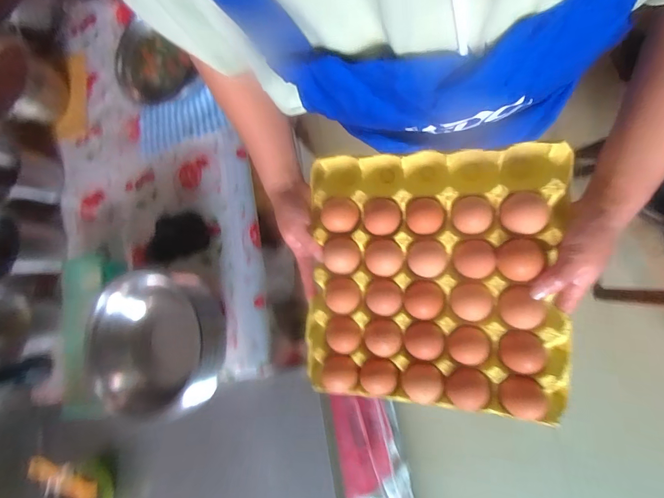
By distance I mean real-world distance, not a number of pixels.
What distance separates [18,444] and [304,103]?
93.6cm

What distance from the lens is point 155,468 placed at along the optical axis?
746mm

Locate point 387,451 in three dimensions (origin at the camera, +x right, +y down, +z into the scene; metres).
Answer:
(0.156, 0.571, 1.022)

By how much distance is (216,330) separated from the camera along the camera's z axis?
58.6cm

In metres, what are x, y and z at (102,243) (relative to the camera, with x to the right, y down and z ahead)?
(-0.521, -0.012, 0.824)

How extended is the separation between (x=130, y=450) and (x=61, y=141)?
2.435ft

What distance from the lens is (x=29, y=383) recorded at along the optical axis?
765 millimetres

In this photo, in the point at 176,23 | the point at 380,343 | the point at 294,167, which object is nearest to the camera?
the point at 176,23

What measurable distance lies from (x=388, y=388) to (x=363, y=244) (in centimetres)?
17.5

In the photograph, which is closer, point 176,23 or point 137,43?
point 176,23

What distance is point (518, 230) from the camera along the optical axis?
379 millimetres

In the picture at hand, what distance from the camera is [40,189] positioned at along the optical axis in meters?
0.85

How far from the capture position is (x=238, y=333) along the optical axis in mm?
687

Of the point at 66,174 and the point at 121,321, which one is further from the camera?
the point at 66,174

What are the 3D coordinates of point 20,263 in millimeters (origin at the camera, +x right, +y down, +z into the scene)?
(-670, 31, 780)

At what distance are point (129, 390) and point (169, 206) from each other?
362 millimetres

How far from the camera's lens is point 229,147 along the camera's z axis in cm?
74.5

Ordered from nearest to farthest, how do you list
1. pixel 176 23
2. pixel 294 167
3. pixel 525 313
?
pixel 176 23
pixel 525 313
pixel 294 167

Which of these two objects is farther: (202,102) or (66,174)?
(66,174)

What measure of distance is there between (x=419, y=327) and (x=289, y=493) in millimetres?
441

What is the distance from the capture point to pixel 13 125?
2.779 feet

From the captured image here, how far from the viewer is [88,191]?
0.85 m

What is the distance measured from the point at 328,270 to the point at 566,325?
266 mm
